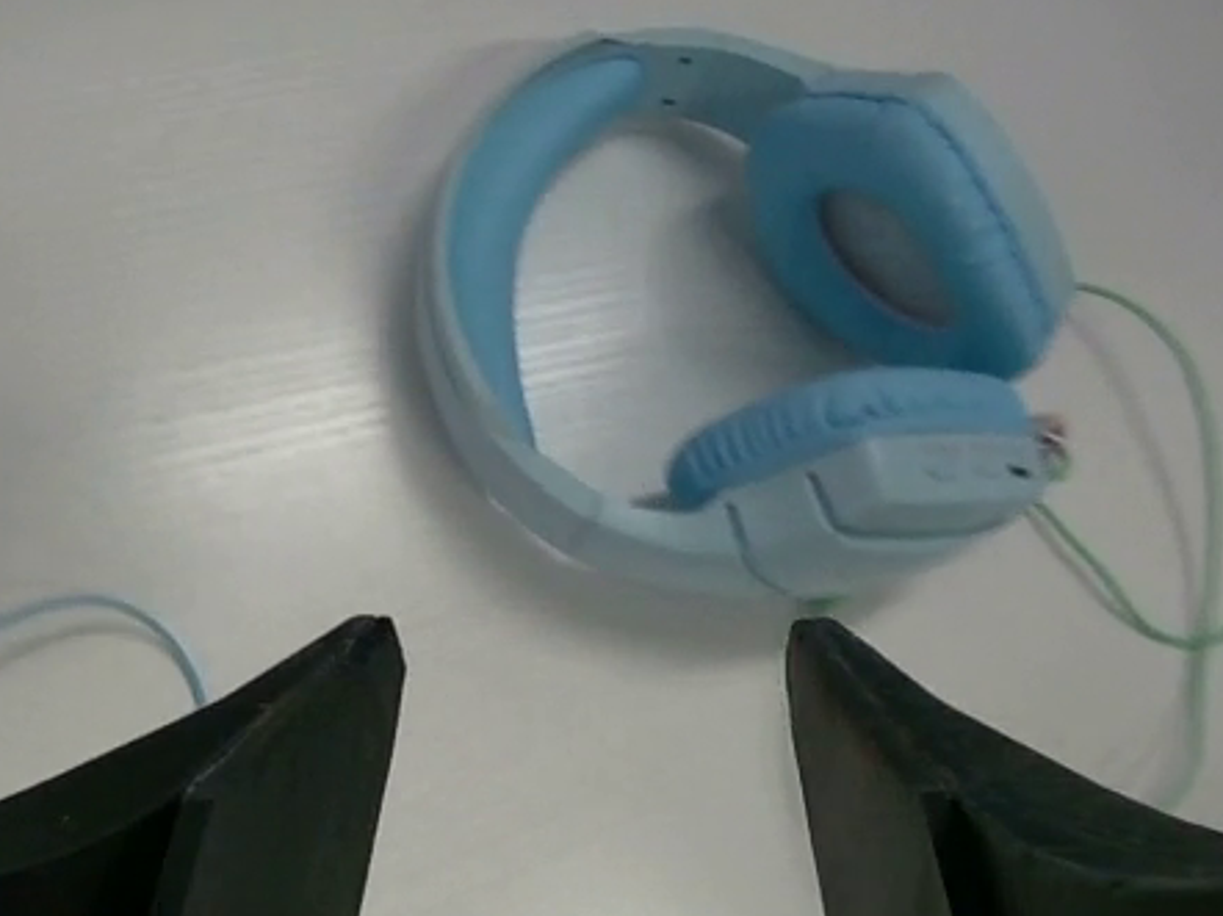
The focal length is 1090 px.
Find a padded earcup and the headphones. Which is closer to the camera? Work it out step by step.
Padded earcup: at (803, 422), depth ~ 29.3 cm
Headphones: at (903, 225), depth ~ 33.9 cm
Comparison: 29.3 < 33.9
Closer to the camera: padded earcup
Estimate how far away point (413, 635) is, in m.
0.328
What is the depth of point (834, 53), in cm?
44.3
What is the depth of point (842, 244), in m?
0.367
